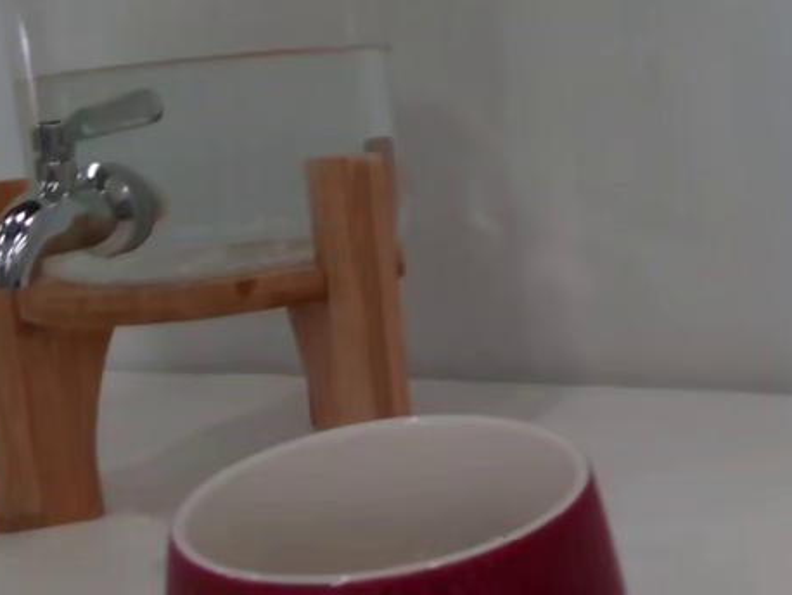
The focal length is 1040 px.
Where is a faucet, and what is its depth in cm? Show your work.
Position in the image: (101, 206)
Endpoints: (52, 121), (95, 253)
Apparent span = sqrt((95 - 52)^2 + (253 - 121)^2) = 139 px
Real span ≈ 4.8 cm
Distance from the camera = focal length * real span / apparent span = 1040 * 4.8 / 139 = 35.9 cm
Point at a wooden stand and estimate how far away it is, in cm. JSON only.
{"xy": [37, 343], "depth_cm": 41.3}
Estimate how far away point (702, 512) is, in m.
0.380
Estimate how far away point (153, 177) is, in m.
0.376
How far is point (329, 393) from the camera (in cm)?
38.6
